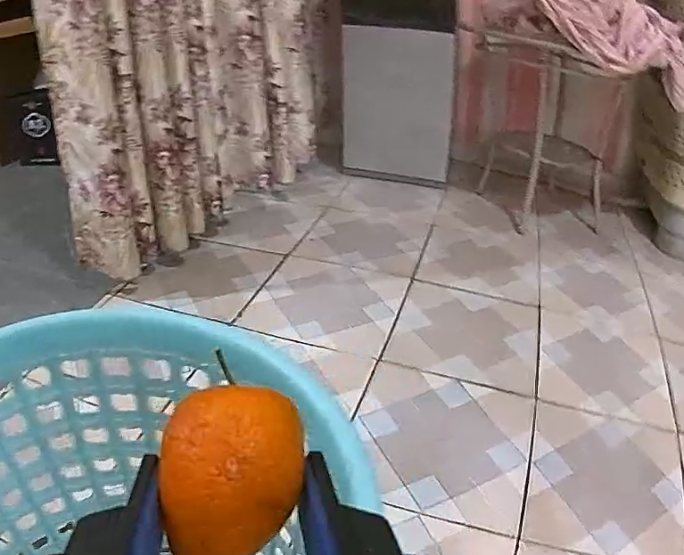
If I'm looking through this camera, how far away is the spot at pixel (544, 460)? Roughly is fine.
Answer:
0.8 m
Estimate how far from the lens the spot at pixel (429, 53) is. Roughly is fine.
Answer:
1.5 m
What's the distance to the spot at pixel (350, 446) from the camera position? Roughly is fine.
Answer:
0.2 m
How far from the camera would you say the spot at pixel (264, 16) is? Roughly is fine.
Answer:
1.3 m
Give me the range from the camera to the spot at pixel (412, 89). Roughly is fine.
Answer:
1.6 m
Work out how far the spot at pixel (264, 16) is from the spot at pixel (412, 89). Roughly is fine.
Answer:
0.5 m
The spot at pixel (497, 154) further away than the spot at pixel (260, 404)?
Answer:
yes
Measure the straight-line distance from the spot at pixel (260, 404) to the spot at pixel (497, 154). Roughly is fine.
Answer:
1.9 m
